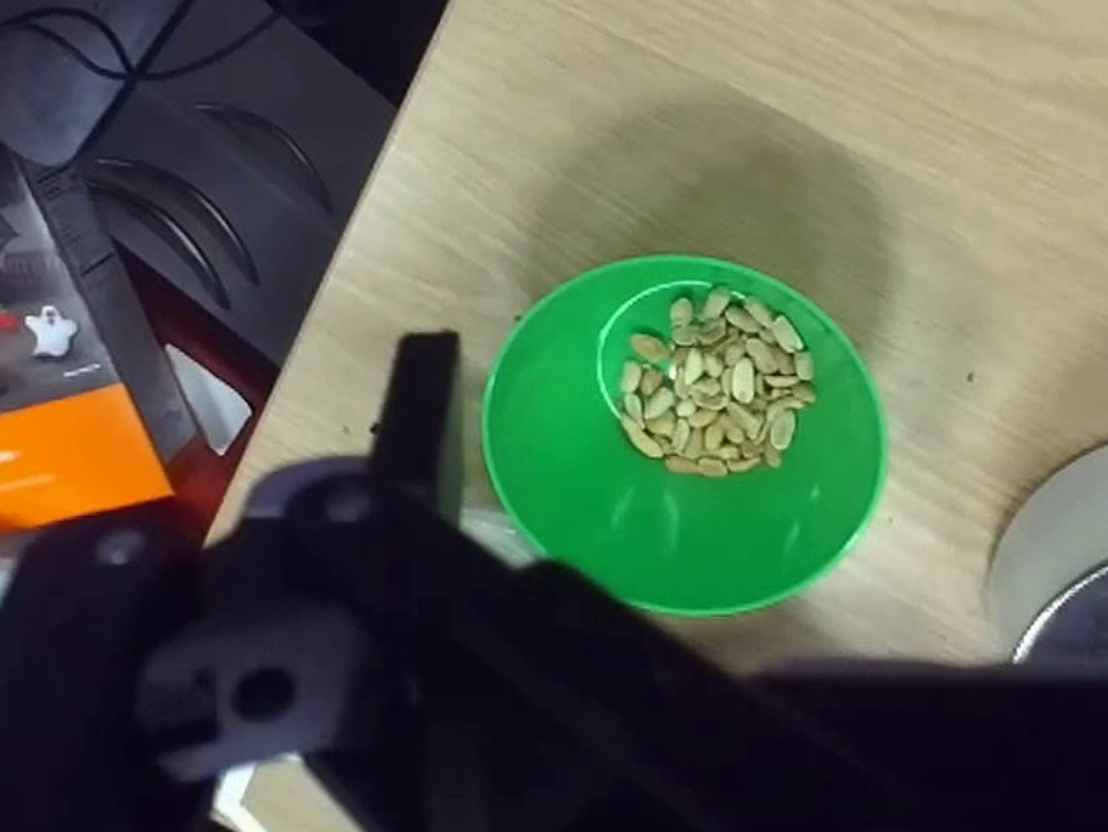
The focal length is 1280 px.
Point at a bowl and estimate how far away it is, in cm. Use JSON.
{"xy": [582, 465], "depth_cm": 55.0}
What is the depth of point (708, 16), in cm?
50.8
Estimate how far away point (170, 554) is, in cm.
10.7
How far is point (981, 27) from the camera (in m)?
0.492
